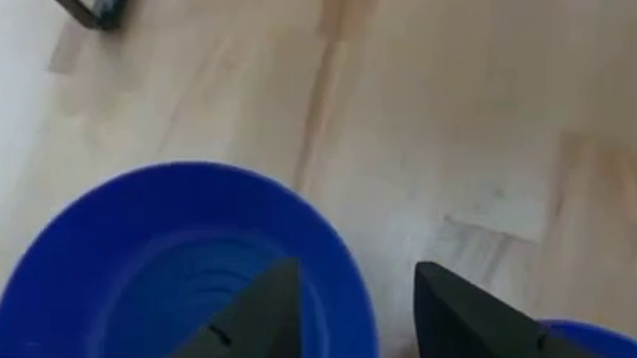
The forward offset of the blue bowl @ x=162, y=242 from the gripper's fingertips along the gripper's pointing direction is 3.9 inches.
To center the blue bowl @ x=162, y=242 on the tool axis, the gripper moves 2.8 inches to the left and 1.5 inches down.
